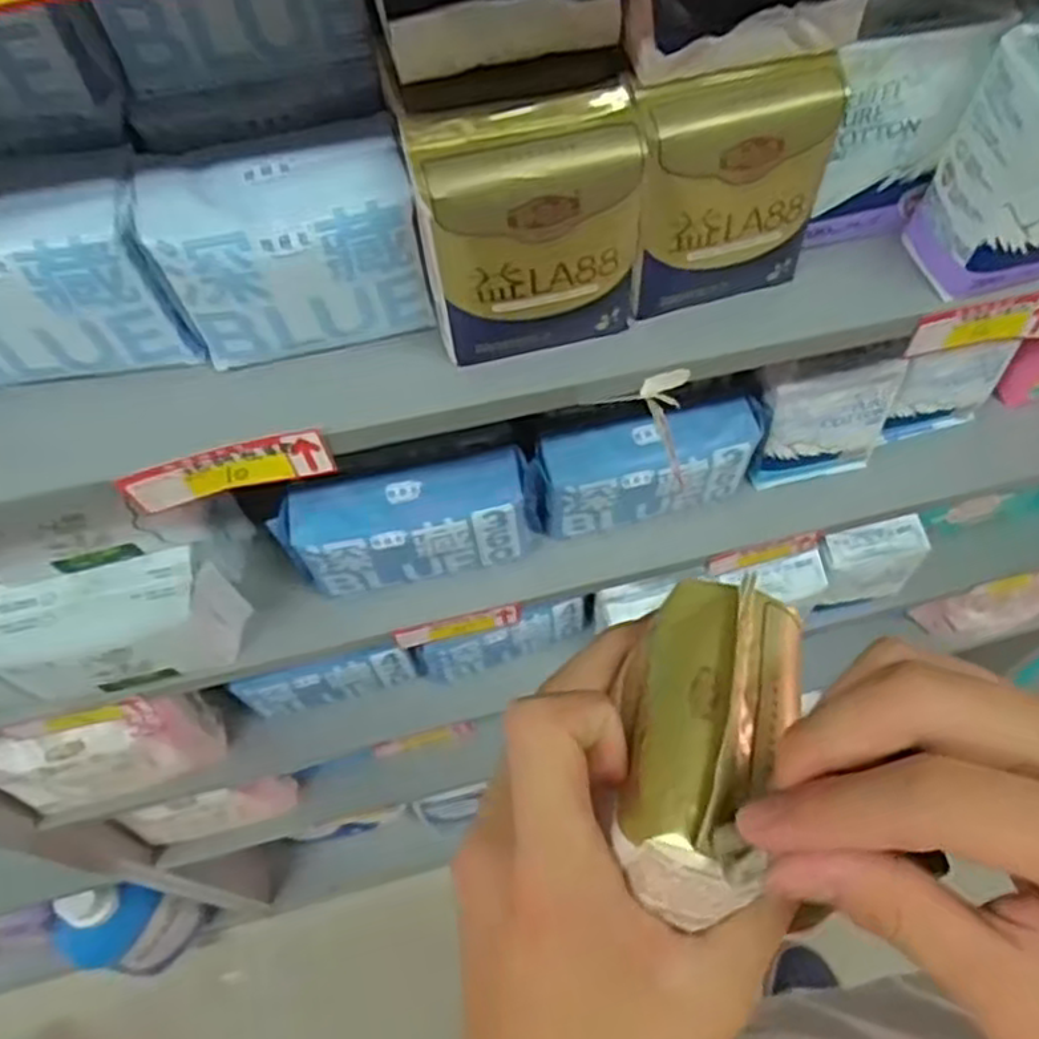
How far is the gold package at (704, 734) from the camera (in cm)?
26.5
